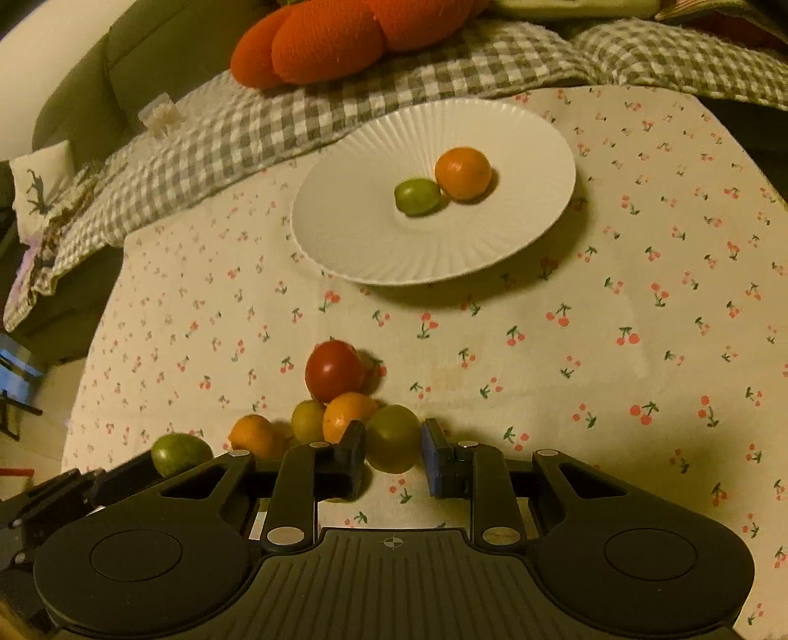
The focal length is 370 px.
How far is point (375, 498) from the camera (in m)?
0.188
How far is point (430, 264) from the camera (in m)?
0.214
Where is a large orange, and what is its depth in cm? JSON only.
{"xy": [463, 174], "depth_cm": 23.6}
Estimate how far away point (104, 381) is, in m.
0.330
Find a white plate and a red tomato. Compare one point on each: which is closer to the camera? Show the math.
White plate: at (348, 225), depth ~ 26.8 cm
Red tomato: at (335, 368), depth ~ 20.4 cm
Depths: 20.4 < 26.8
Closer to the camera: red tomato
